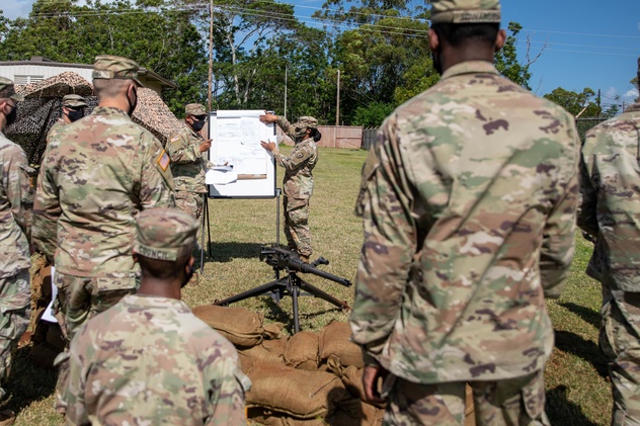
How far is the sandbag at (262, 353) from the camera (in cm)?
464.1
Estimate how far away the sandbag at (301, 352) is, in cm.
452.0
